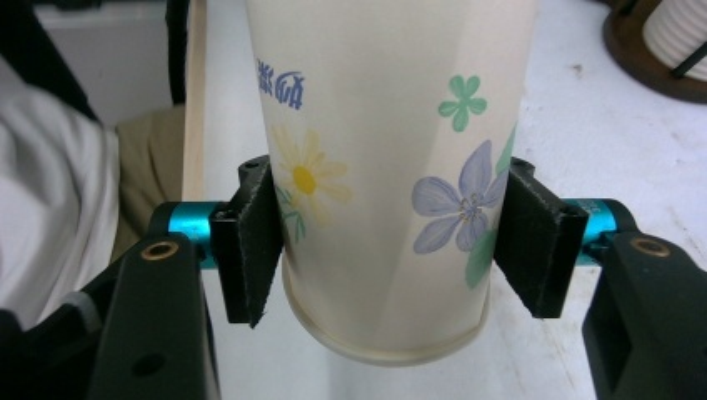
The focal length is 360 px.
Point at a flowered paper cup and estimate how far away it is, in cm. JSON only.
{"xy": [392, 165], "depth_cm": 7.2}
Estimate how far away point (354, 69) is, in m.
0.065
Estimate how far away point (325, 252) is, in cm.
8.6
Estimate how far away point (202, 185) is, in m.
0.208
